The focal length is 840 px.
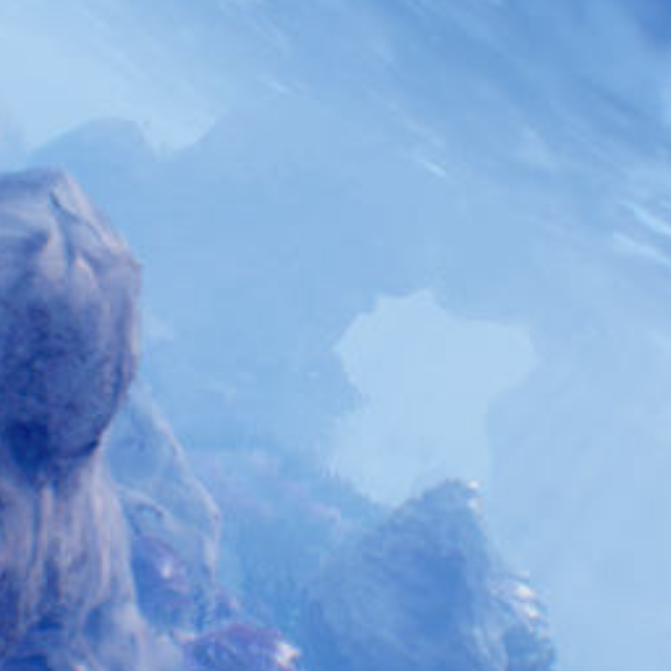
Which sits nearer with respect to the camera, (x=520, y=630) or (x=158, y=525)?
(x=158, y=525)

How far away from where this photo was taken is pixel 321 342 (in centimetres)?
3105

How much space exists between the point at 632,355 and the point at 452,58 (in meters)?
20.7

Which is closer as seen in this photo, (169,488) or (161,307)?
(169,488)

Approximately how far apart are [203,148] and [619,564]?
78.9 feet

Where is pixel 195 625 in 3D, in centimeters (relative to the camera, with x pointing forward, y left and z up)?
(1202, 199, -398)

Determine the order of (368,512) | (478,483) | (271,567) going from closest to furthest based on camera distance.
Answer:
1. (271,567)
2. (368,512)
3. (478,483)

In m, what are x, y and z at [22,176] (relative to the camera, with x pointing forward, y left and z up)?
(6.92, 2.67, 1.37)

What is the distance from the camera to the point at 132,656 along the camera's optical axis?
356 inches

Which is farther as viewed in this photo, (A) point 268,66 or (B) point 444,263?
(B) point 444,263

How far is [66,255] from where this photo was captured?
19.2 ft

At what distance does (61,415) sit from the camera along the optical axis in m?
6.04

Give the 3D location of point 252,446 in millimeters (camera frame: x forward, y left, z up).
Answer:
(24881, 2477, -3158)

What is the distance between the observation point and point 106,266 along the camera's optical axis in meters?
6.34

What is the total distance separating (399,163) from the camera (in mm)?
30220

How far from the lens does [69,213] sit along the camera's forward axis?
656cm

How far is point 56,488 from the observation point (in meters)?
6.46

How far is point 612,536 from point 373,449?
1139 inches

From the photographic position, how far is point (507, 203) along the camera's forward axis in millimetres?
28598

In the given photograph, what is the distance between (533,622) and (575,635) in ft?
57.4

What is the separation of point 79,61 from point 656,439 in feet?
139

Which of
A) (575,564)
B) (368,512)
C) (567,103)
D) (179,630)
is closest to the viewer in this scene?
(179,630)

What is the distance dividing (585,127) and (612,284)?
13.5 m
